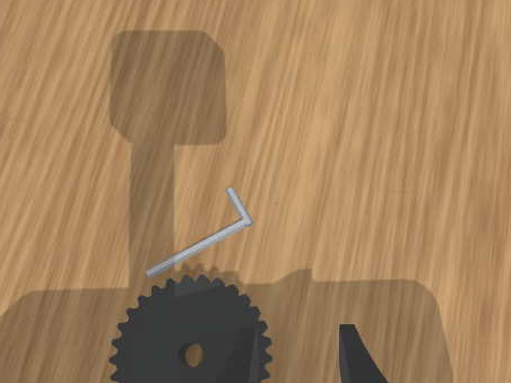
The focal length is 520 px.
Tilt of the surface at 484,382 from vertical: 90°
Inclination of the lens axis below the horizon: 70°
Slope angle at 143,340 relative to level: 0°
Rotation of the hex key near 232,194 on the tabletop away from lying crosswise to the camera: 28°
